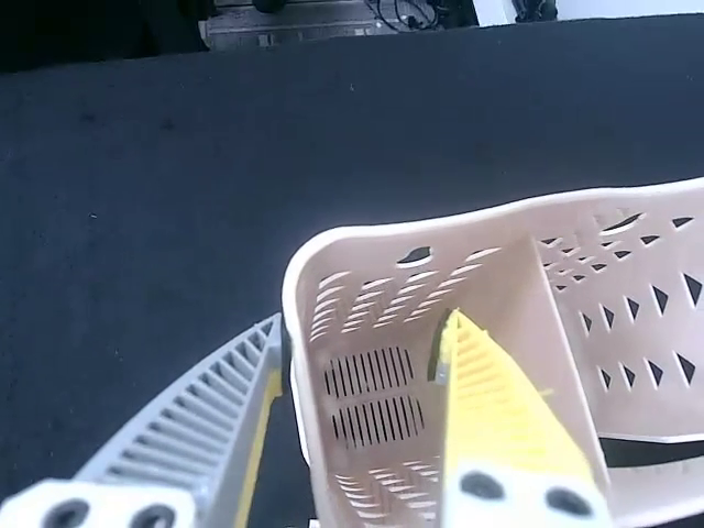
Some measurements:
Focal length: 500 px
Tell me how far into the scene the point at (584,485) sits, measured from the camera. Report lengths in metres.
The point at (584,485) sits about 0.077 m away.
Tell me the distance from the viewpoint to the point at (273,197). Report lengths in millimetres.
That's 308 mm.
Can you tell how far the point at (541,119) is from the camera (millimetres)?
Somewhere near 337 mm.
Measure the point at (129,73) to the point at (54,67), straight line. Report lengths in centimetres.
Roughly 5.0 cm in a straight line.
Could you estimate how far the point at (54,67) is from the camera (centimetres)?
Looks like 33.5 cm.
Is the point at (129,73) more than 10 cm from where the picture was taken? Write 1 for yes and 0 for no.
1
